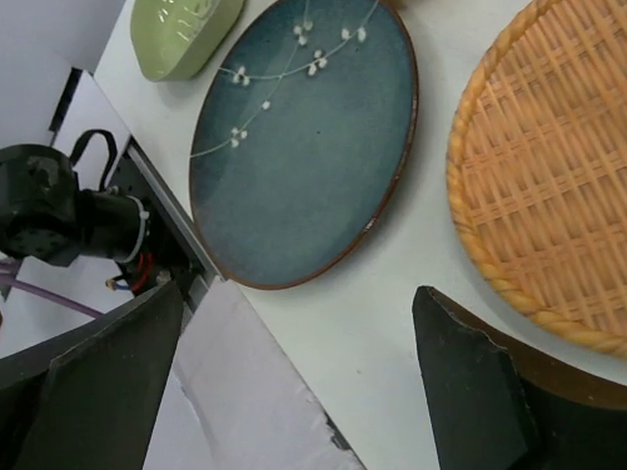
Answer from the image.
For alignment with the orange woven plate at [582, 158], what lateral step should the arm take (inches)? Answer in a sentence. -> The left/right displacement of the orange woven plate at [582, 158] relative to the tool tip is 5.0 in right.
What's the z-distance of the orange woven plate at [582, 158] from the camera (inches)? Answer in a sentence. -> From the viewpoint of this photo, the orange woven plate at [582, 158] is 8.7 in away.
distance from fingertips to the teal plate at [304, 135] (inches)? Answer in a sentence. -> Measured from the fingertips, the teal plate at [304, 135] is 8.5 in away.
